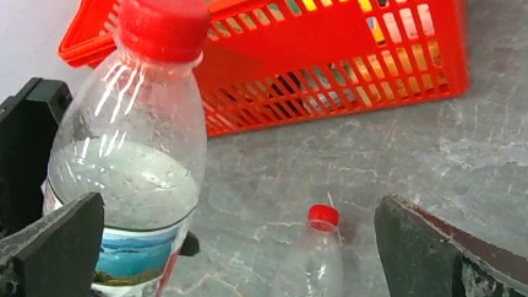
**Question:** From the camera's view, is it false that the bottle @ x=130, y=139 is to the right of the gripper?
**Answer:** yes

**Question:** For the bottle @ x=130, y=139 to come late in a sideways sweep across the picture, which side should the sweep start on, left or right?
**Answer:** right

